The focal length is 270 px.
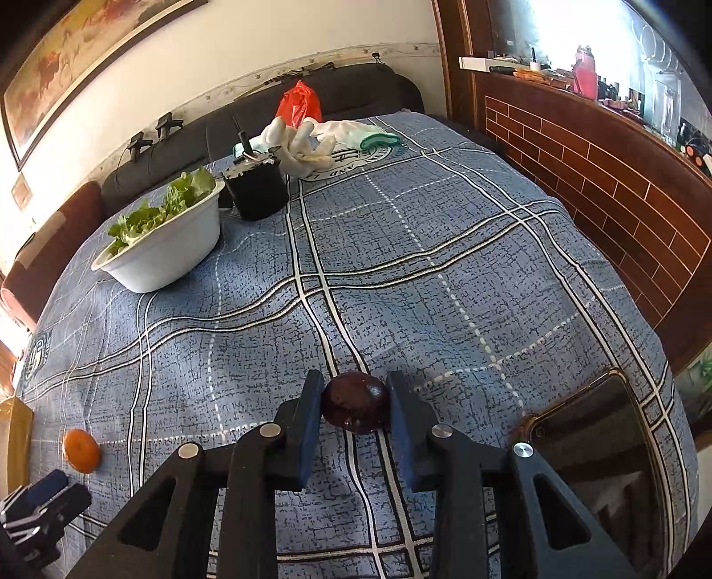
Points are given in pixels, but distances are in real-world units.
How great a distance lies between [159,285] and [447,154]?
311mm

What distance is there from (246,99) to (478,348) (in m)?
1.475

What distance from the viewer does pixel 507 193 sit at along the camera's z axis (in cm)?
17.9

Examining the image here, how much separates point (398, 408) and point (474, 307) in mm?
80

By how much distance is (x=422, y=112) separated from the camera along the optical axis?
3.622 ft

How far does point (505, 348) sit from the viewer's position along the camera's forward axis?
0.402 feet

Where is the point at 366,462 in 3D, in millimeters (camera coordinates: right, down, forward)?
(6, 65, 103)

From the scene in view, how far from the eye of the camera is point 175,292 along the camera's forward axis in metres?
0.196

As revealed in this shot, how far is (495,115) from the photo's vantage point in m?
0.755

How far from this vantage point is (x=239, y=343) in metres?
0.155

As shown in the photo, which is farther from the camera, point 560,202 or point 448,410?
point 560,202

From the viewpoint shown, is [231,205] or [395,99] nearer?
[231,205]

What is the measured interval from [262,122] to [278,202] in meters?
1.135

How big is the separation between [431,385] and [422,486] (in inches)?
2.22

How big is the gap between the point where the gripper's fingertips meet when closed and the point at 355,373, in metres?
0.017

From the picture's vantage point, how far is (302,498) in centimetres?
9.7

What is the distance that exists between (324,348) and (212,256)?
143 millimetres

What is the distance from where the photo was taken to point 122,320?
19.3 centimetres

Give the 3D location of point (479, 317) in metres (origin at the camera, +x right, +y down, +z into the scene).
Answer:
(0.069, 0.005, 0.136)

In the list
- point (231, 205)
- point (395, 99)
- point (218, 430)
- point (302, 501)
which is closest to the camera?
point (302, 501)

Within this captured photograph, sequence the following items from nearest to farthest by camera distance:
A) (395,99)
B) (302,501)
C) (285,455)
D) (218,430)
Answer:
(285,455) < (302,501) < (218,430) < (395,99)

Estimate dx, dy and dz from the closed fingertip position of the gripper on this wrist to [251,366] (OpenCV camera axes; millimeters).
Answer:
(-57, -4, 14)

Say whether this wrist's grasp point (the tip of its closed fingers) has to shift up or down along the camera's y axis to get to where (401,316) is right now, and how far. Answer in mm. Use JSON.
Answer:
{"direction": "up", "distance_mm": 32}

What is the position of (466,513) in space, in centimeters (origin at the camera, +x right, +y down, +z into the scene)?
(2.4, 4.4, 4.2)

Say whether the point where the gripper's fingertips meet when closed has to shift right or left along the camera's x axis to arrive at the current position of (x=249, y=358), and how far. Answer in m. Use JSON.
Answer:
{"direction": "left", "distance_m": 0.059}

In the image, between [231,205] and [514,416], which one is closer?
[514,416]

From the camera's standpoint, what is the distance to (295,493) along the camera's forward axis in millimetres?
99
